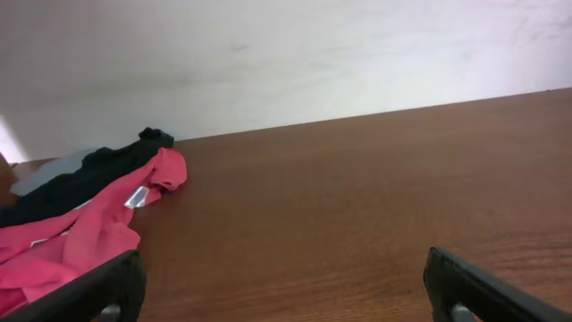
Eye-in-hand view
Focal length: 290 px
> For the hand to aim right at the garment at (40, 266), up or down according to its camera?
Go down.
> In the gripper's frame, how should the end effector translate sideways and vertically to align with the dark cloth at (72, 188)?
Go 306 mm to the left and 143 mm down.
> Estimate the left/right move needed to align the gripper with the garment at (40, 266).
Around 205 mm to the left.
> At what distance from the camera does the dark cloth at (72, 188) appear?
411 mm, roughly.
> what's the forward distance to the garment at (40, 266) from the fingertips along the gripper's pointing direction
105 mm more.
